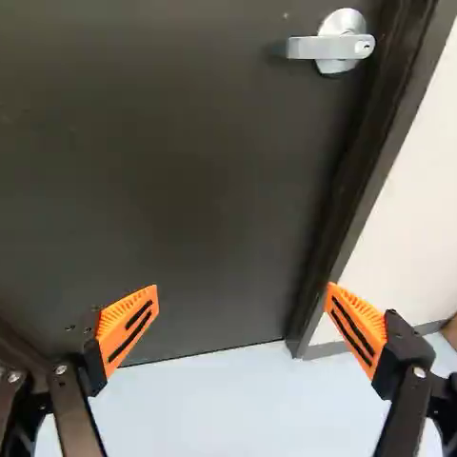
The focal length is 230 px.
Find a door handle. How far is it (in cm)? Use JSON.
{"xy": [341, 43], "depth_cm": 29.9}
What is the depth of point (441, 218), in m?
0.574
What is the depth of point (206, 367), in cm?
93.2
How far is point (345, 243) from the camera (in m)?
0.534
